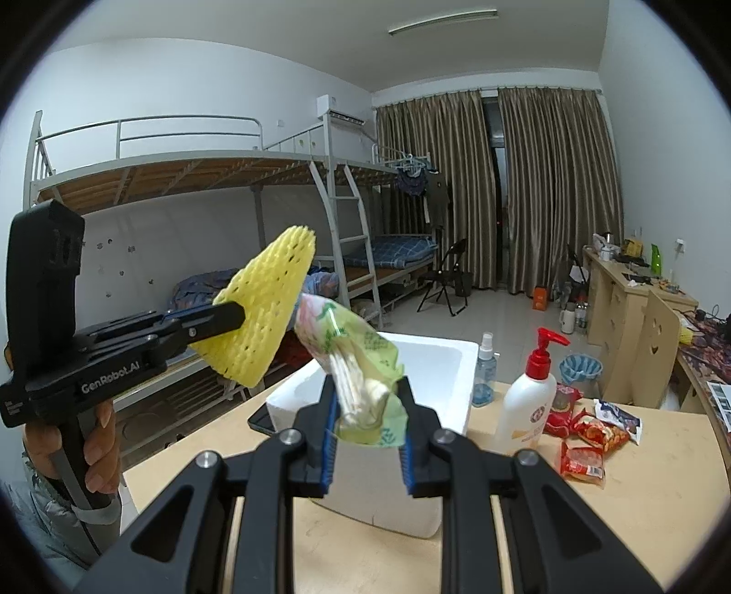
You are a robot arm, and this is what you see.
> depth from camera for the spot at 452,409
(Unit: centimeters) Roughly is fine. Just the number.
21
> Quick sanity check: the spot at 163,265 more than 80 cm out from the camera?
Yes
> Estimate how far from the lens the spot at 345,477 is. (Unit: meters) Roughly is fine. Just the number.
0.23
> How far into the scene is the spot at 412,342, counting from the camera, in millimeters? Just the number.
338
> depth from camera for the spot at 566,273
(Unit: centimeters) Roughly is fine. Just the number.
244
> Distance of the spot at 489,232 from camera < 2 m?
No
